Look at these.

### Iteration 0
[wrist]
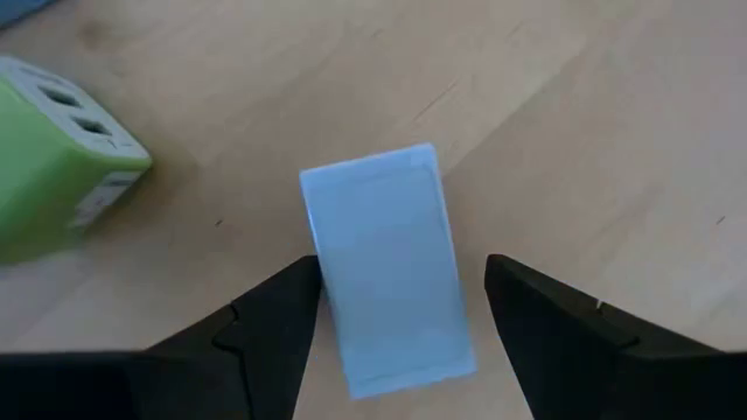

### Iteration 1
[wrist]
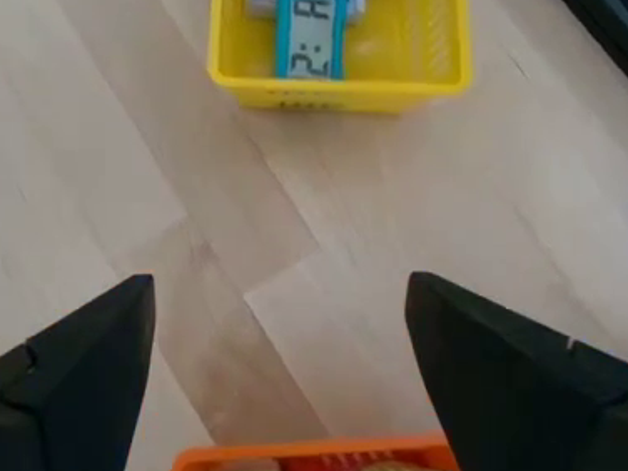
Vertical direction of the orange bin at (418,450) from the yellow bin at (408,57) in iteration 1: down
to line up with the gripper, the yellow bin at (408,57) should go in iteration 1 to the left.
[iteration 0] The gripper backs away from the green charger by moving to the right.
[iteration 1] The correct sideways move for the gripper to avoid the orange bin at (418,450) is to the left.
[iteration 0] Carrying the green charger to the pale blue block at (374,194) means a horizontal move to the right in the frame.
